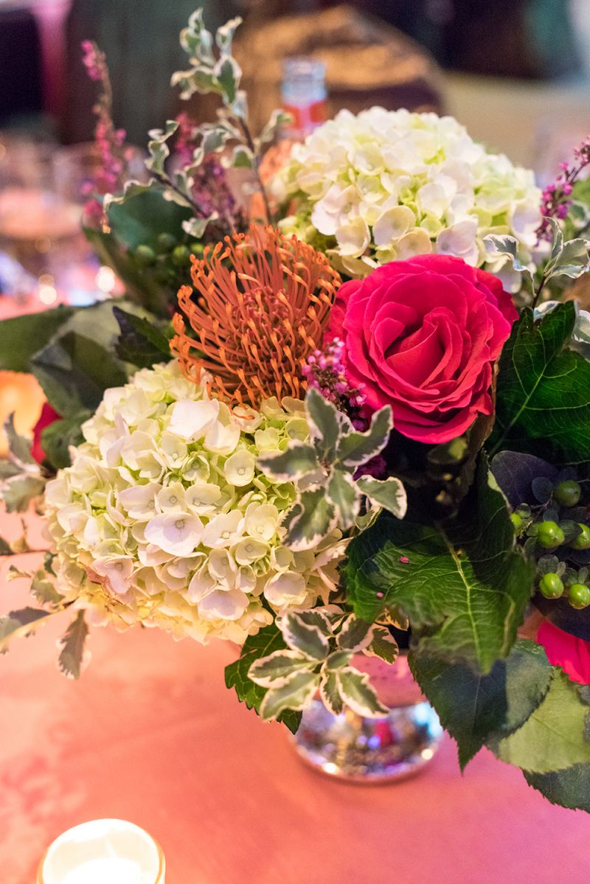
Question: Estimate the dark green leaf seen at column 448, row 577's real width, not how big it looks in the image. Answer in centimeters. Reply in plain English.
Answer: For the dark green leaf seen at column 448, row 577, the width is 7.8 centimeters.

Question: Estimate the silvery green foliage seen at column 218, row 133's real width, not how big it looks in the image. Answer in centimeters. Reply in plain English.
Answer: For the silvery green foliage seen at column 218, row 133, the width is 6.0 centimeters.

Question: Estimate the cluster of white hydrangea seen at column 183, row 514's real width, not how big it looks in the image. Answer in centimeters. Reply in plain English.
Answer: For the cluster of white hydrangea seen at column 183, row 514, the width is 11.6 centimeters.

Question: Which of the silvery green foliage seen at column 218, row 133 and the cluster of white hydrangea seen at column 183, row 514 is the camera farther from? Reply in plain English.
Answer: Of the silvery green foliage seen at column 218, row 133 and the cluster of white hydrangea seen at column 183, row 514, the more remote from the camera is the silvery green foliage.

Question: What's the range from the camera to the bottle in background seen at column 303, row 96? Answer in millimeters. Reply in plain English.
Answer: Looking through the camera, the bottle in background seen at column 303, row 96 is about 882 millimeters away.

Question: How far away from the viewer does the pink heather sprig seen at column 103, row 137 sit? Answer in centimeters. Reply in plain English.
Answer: The pink heather sprig seen at column 103, row 137 has a depth from the camera of 63.0 centimeters.

